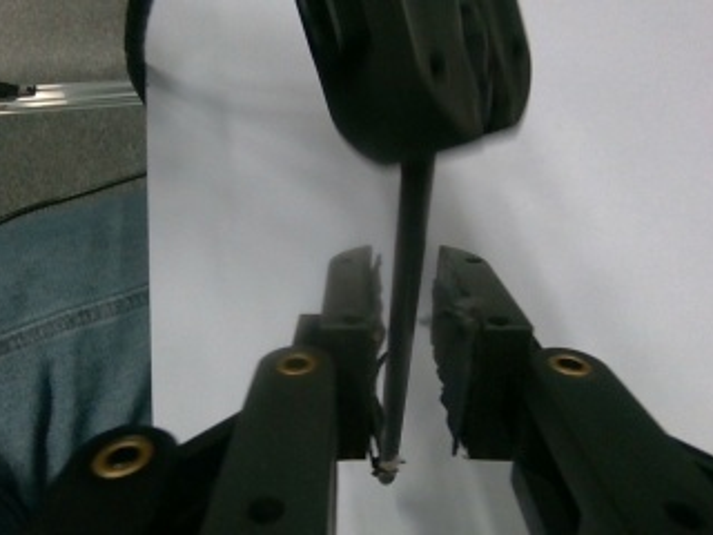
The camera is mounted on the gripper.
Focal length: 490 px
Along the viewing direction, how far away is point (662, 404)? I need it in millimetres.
181 mm

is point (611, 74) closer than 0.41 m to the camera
Yes

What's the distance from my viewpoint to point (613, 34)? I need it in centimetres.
31.4 cm

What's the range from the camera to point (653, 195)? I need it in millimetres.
238 mm

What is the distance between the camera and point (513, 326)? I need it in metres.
0.074 m

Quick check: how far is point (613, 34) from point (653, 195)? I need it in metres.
0.141 m

